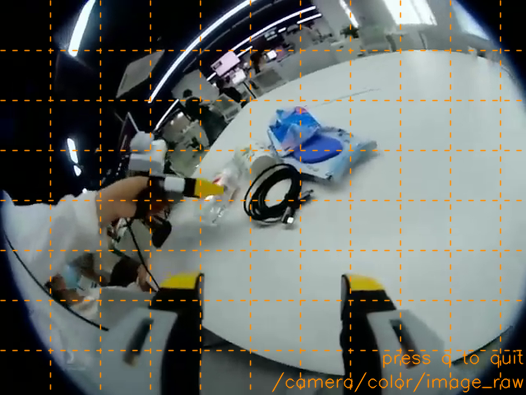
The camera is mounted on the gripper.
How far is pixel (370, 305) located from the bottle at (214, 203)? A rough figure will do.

roughly 33 cm

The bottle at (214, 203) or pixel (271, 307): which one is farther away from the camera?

The bottle at (214, 203) is further.

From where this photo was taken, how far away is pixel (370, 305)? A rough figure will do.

6 cm, roughly.

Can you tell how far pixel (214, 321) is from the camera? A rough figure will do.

About 20 cm.

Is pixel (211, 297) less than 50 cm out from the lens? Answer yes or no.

yes

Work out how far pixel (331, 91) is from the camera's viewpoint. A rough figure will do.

Maybe 47 cm.

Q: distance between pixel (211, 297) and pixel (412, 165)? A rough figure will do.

Around 36 cm, point to point.

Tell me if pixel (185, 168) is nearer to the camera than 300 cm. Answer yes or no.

no

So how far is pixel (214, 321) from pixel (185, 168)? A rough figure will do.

The distance is about 464 cm.

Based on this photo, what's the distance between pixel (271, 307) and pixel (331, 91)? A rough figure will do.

About 60 cm apart.

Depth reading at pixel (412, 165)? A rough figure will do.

I'd estimate 17 cm.

